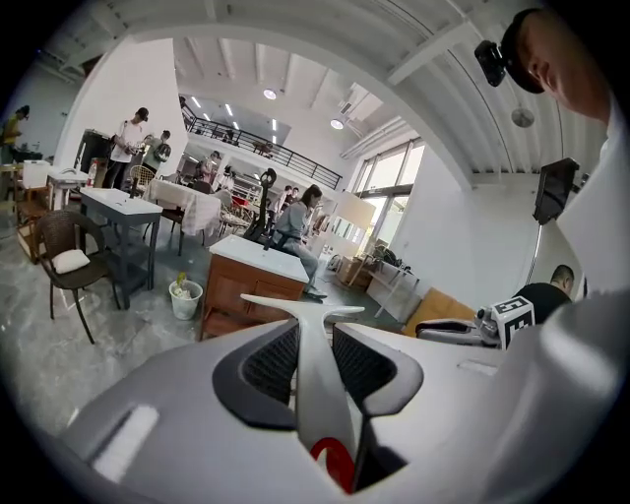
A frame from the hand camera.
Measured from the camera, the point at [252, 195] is 6.13 meters away.
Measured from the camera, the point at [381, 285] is 2.76 meters away.
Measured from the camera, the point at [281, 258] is 1.13 meters away.
